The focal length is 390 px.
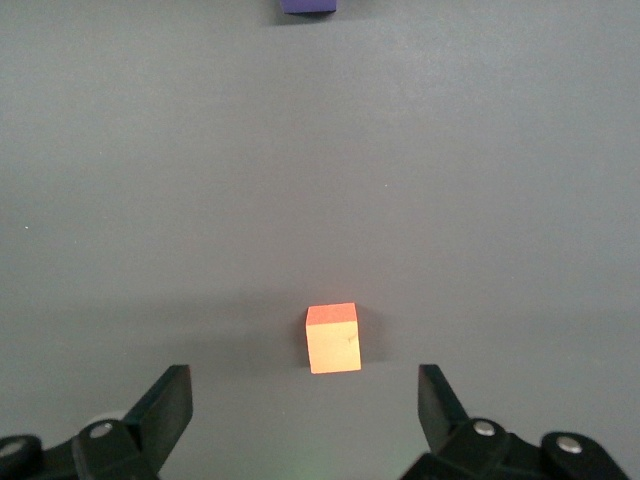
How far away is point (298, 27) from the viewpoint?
0.445 metres

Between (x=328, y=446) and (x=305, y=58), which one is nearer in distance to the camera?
(x=305, y=58)

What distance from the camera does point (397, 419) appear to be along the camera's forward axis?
540 mm

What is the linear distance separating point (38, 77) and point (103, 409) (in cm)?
44.6

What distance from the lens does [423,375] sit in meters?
0.140

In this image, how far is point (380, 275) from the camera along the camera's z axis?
0.500 metres

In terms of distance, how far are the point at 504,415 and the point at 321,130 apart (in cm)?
46.0

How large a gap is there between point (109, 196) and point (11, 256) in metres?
0.161

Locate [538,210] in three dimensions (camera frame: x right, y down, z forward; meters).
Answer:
(0.269, -0.039, 0.480)

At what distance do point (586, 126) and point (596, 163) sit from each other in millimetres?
47

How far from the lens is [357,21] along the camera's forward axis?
44.2 centimetres

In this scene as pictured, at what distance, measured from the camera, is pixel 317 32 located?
1.460ft

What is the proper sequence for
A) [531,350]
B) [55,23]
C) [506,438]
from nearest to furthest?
[506,438] < [55,23] < [531,350]

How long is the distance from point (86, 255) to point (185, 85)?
0.255m

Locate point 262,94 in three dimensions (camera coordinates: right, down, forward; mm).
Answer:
(-72, -175, 460)

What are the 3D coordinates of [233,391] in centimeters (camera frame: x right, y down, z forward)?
(-12.4, 20.9, 53.7)

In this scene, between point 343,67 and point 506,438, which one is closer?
point 506,438

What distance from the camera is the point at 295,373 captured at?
1.736 ft

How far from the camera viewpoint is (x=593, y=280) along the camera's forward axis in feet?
1.625

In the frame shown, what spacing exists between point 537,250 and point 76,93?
0.603 m

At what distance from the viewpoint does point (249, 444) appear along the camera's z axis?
1.812 feet

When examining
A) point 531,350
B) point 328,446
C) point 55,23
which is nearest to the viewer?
point 55,23

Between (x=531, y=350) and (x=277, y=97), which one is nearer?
(x=277, y=97)
